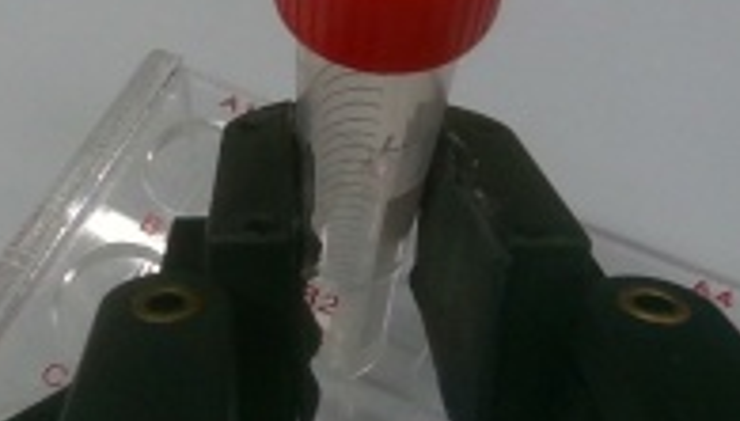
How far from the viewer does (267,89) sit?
216 millimetres

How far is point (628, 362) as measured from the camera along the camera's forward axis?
67 millimetres

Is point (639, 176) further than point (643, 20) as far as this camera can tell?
No

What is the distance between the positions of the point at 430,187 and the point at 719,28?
7.19 inches

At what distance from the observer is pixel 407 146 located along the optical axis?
7.7 cm

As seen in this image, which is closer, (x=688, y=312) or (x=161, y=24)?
(x=688, y=312)

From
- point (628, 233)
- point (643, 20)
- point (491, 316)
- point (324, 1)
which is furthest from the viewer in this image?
point (643, 20)

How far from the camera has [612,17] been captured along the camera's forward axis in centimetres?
23.9

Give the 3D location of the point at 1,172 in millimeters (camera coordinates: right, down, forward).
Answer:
(-91, -9, 196)

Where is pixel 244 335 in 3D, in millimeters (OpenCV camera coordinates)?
(-12, 11, 77)

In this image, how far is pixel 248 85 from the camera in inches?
8.49

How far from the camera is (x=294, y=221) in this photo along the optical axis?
7.6cm

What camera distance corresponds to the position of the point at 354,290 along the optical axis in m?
0.098

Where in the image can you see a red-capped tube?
[385,85]

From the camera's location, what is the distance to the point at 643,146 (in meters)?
0.218

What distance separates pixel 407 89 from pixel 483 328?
0.95 inches

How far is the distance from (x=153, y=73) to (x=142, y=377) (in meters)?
0.165

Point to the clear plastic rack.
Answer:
[47,248]

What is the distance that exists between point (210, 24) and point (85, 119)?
0.147 ft
